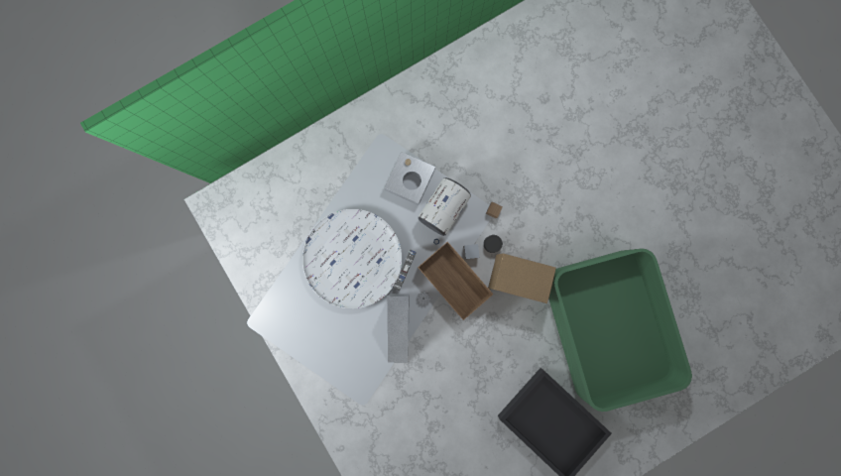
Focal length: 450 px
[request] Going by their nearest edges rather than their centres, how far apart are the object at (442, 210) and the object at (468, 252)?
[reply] 46 millimetres
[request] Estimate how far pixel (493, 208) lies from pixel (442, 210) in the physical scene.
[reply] 125 millimetres
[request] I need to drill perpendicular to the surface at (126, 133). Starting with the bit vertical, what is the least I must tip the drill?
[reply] 90 deg
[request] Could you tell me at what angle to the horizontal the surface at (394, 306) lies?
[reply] 33 deg
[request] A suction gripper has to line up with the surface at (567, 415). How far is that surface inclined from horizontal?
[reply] 0 deg
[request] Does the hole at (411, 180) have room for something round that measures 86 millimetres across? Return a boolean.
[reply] False
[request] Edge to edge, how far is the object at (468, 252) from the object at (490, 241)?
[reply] 16 millimetres
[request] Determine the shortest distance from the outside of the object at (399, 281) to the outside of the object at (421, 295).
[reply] 41 millimetres
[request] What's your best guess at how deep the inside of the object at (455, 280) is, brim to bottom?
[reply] 43 millimetres
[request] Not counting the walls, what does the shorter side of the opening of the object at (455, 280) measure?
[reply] 83 millimetres
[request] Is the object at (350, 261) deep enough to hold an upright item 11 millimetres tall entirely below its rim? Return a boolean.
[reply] True
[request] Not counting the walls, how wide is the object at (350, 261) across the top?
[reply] 220 millimetres
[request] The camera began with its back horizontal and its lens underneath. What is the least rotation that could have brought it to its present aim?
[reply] 4 deg
